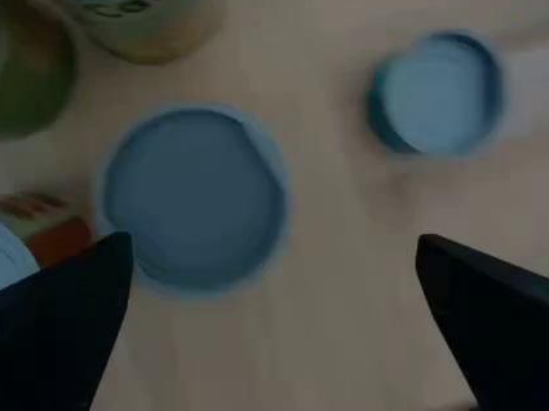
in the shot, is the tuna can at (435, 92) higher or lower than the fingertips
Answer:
higher
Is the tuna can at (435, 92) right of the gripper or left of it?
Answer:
right
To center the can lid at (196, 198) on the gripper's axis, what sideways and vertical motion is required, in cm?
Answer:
left by 2.7 and up by 0.0
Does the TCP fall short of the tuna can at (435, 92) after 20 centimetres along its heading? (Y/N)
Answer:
N
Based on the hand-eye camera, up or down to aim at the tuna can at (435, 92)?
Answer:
up
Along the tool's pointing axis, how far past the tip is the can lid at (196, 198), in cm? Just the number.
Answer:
3.9
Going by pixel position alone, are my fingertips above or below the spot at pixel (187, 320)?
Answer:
above
